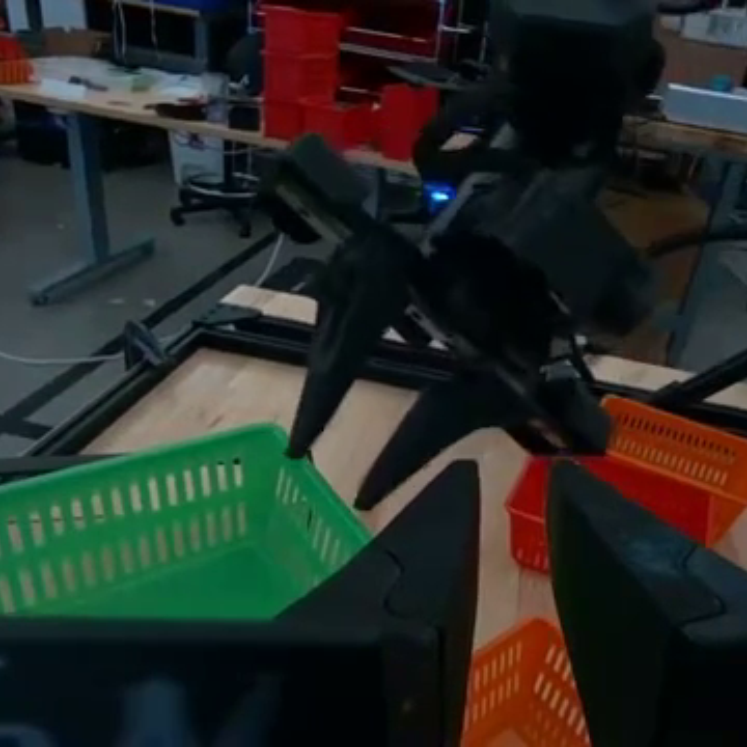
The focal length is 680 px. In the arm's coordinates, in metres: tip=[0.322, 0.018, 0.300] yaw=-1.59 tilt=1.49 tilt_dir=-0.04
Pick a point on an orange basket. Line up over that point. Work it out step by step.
Orange basket: pixel (523, 704)
Where the gripper would land: below the picture
Error right in the picture ≈ 0.073 m
Error up in the picture ≈ 0.205 m
Picture right, in the arm's axes = (cos(yaw), sin(yaw)) = (cos(-1.59), sin(-1.59)) = (-0.019, -1.000)
Picture up, in the arm's axes = (-sin(yaw), cos(yaw)) = (1.000, -0.019)
Move = error right * picture right + error up * picture up = 0.073 * (-0.019, -1.000) + 0.205 * (1.000, -0.019) = (0.204, -0.077) m
New position = tip + move = (0.322, 0.018) + (0.204, -0.077) = (0.526, -0.059) m
Length of the move = sqrt(0.204^2 + (-0.077)^2) = 0.218 m
Lined up before the move (within 0.02 m)? 0.218 >= 0.02, so no
